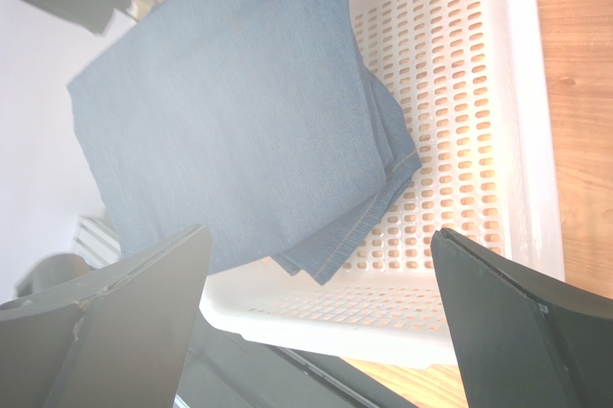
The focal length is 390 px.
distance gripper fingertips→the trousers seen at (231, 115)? Roughly 7.5 inches
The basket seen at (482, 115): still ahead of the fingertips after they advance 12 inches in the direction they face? Nope
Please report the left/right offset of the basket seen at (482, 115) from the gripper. 4.9 inches to the right
